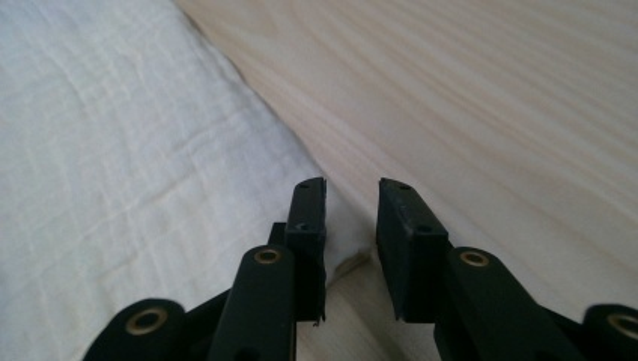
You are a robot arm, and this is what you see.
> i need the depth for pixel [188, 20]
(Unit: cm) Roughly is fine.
17
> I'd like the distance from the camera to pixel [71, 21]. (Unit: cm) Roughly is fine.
17
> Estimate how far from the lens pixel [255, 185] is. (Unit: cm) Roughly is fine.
11
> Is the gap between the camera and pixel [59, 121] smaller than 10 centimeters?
no
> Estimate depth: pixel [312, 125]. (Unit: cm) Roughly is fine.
14
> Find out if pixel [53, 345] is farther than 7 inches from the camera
no
